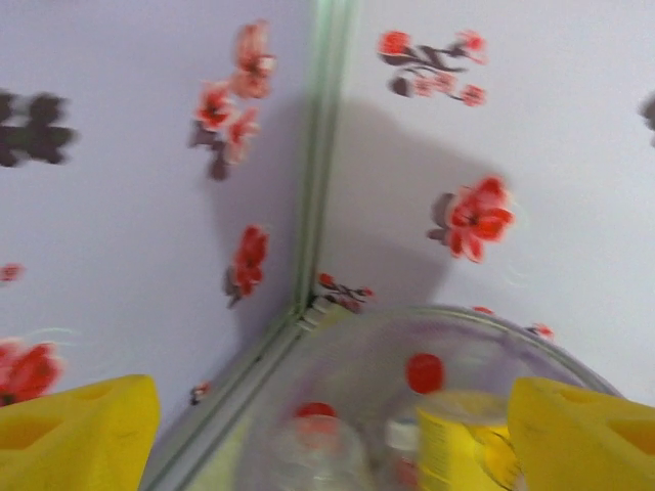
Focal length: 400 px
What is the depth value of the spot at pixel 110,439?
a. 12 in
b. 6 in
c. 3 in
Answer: c
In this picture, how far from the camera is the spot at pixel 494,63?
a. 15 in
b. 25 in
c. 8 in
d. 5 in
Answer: a
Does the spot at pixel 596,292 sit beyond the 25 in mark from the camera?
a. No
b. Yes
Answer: a
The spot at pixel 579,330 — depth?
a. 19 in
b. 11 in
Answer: a
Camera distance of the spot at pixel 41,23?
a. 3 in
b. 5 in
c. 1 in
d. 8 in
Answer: d
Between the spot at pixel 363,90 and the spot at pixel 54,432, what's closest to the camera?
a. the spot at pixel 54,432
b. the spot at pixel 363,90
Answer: a
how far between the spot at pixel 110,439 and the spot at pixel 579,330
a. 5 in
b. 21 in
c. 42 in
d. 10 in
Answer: b
